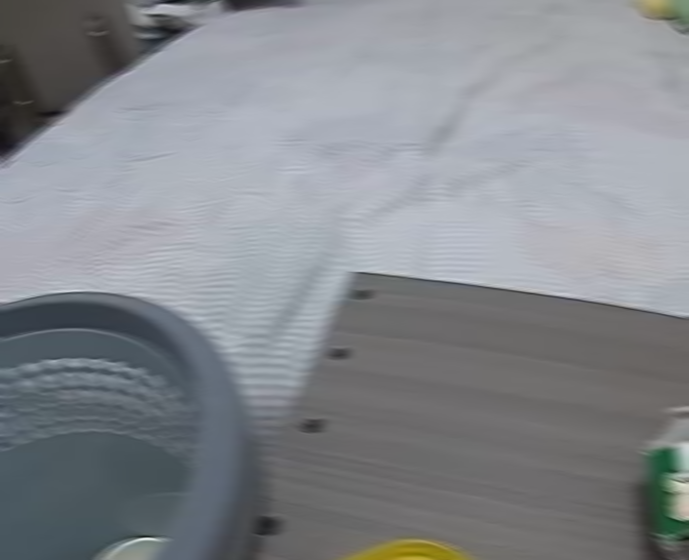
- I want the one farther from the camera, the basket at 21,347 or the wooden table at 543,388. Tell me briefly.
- The basket is further.
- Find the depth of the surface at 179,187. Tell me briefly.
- That's 25.6 inches.
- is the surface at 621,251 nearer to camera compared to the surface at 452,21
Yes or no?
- Yes.
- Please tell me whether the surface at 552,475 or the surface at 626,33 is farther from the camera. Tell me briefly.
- The surface at 626,33 is deeper.
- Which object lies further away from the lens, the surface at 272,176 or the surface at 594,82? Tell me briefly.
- The surface at 594,82, I'd say.
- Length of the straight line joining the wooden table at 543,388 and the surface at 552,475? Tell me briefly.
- The distance is about 1.7 inches.
